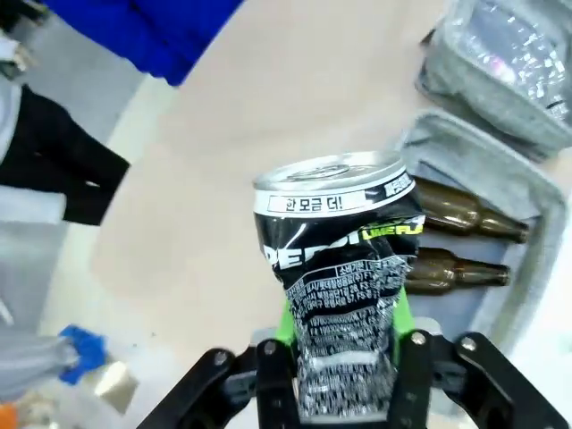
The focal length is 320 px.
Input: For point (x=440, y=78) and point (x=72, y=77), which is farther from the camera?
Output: Point (x=72, y=77)
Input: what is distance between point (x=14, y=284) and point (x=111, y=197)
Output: About 160.6 centimeters
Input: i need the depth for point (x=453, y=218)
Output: About 31.9 centimeters
